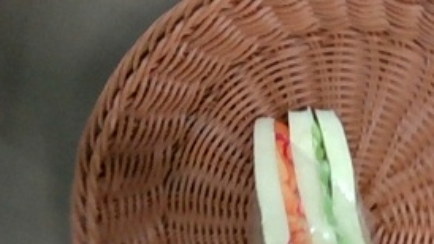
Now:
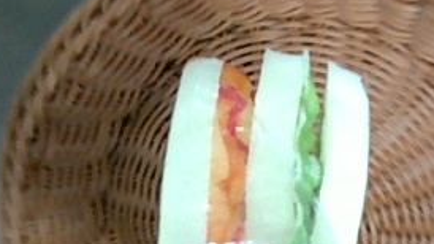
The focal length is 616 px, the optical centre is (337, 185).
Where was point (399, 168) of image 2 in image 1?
[427, 150]
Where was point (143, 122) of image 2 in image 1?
[191, 147]
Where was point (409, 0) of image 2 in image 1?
[413, 1]
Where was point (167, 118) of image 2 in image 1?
[212, 139]
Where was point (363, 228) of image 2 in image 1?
[402, 208]
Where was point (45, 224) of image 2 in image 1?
out of view
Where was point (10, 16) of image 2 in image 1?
[57, 71]
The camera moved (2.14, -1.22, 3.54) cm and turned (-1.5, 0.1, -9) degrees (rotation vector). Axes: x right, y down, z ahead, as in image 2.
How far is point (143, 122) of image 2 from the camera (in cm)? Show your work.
In image 1: (191, 147)
Lens distortion: small
Corrected for the turn = (191, 147) rotated by (1.5, -0.1, 9) degrees = (199, 108)
Shift in x = 199 - 143 = 56 px
Pixels from centre = 199 - 337 = -138 px
Depth = (focal length · move right - pixels from centre · move ahead) / shift = (616 · 2.14 - (-138) · 3.54) / 56 = (1318.24 - (-488.52)) / 56 = 1806.76 / 56 = 32.3 cm
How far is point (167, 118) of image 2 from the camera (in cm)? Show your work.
In image 1: (212, 139)
Lens distortion: small
Corrected for the turn = (212, 139) rotated by (1.5, -0.1, 9) degrees = (221, 104)
Shift in x = 221 - 167 = 54 px
Pixels from centre = 221 - 337 = -116 px
Depth = (focal length · move right - pixels from centre · move ahead) / shift = (616 · 2.14 - (-116) · 3.54) / 54 = (1318.24 - (-410.64)) / 54 = 1728.88 / 54 = 32.0 cm
